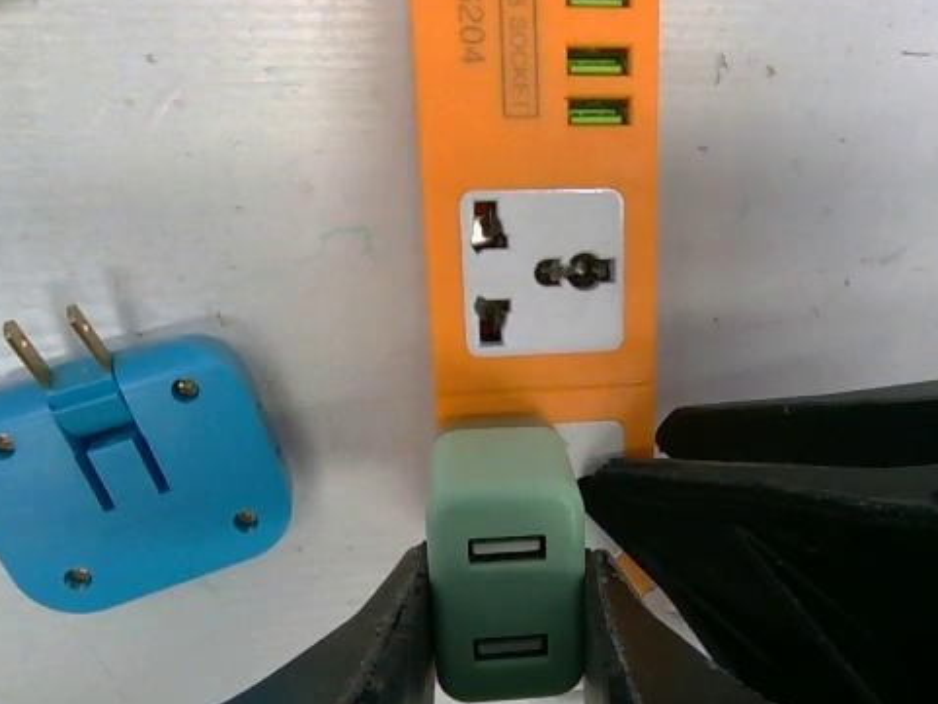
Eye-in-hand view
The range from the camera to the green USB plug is 0.123 metres.
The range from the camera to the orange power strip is 0.152 metres.
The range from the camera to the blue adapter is 0.172 metres.
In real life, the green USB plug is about 0.051 metres long.
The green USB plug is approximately 0.025 metres in width.
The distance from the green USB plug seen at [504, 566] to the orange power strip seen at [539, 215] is 0.072 metres.
